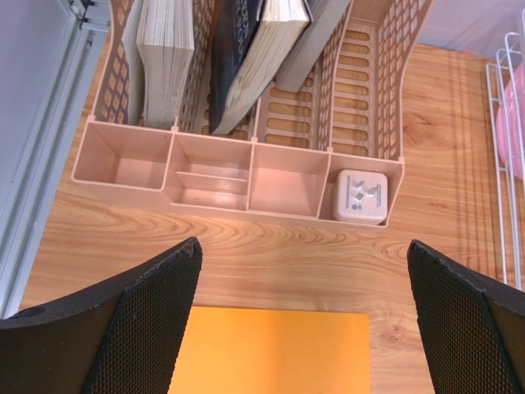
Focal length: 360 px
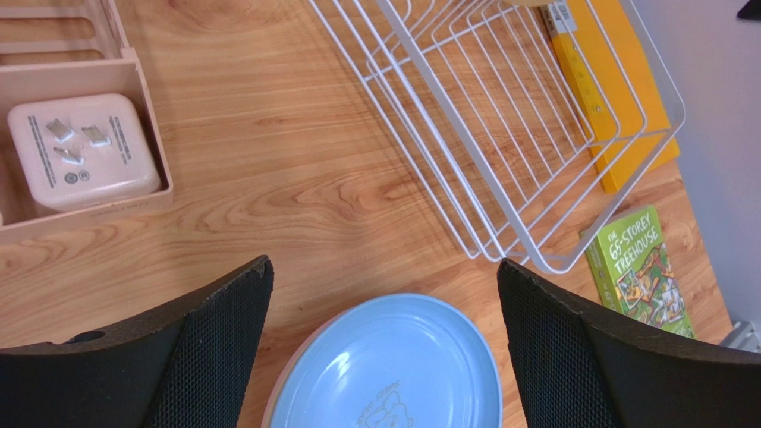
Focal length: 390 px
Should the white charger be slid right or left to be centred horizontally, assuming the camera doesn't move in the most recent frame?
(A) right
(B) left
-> (A)
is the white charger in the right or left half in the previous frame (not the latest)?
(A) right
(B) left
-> (A)
